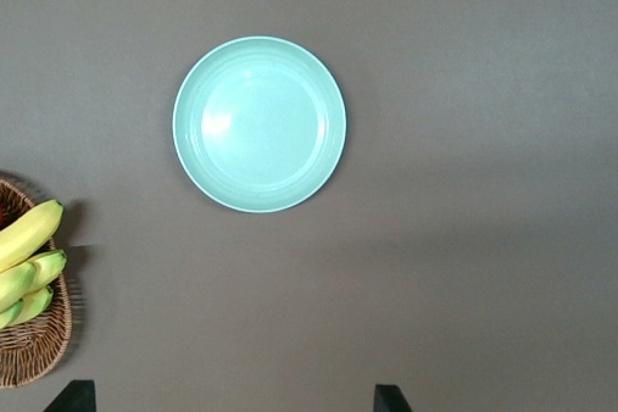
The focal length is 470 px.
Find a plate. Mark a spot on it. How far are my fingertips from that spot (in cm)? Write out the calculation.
Where the fingertips would meet: at (236, 410), depth ≈ 16.4 cm
Plate: at (260, 111), depth ≈ 55.7 cm
Ahead = object depth - fingertip depth = 55.7 - 16.4 = 39.3 cm
Right of the fingertips ≈ 0.4 cm
Down from the fingertips ≈ -20.4 cm
Total distance = sqrt(ahead^2 + right^2 + down^2) = sqrt(39.3^2 + 0.4^2 + (-20.4)^2) = 44.3 cm
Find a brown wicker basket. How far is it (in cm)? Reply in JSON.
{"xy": [20, 354], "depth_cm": 60.9}
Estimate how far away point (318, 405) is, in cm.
63.0
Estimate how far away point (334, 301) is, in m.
0.60
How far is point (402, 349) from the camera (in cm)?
61.4
